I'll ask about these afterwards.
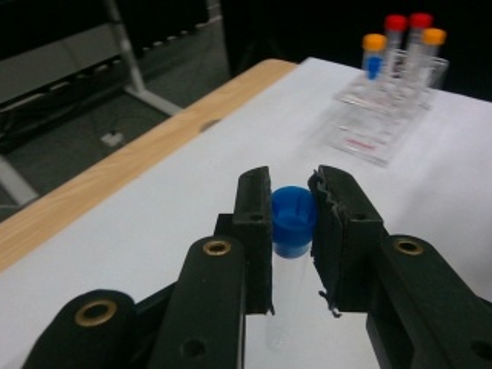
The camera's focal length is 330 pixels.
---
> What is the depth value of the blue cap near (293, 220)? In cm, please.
8.9 cm
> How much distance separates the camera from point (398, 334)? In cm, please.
6.2 cm
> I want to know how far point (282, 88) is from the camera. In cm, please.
55.2 cm
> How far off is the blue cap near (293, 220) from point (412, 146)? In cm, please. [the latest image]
38.4 cm
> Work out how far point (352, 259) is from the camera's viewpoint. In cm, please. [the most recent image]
7.5 cm
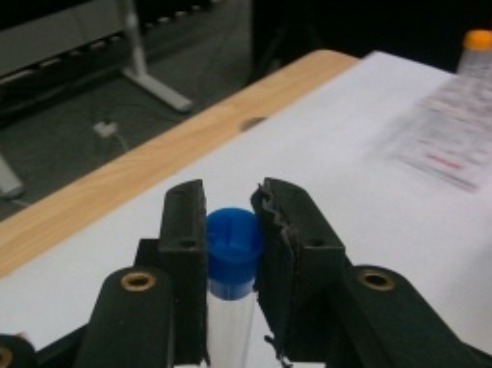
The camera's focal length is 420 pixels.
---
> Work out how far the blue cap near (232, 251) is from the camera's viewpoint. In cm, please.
9.2 cm
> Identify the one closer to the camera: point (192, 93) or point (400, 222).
Point (400, 222)
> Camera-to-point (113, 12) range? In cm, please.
171.5 cm
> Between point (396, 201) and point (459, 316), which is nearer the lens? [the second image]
Point (459, 316)
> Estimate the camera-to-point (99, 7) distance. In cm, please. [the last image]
165.9 cm
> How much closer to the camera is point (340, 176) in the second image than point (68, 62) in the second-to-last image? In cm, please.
111.4 cm
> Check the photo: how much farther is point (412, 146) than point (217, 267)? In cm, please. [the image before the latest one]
34.7 cm
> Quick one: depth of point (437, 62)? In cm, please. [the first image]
41.7 cm
